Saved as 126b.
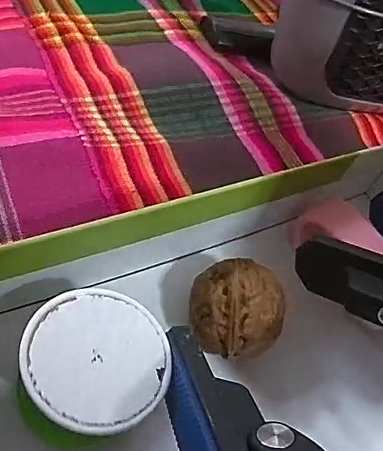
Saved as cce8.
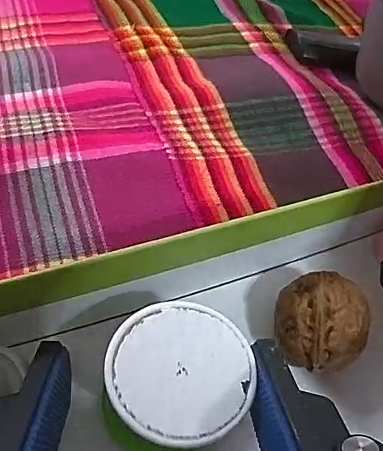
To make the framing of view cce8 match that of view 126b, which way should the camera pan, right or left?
Right
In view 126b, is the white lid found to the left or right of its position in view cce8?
Left
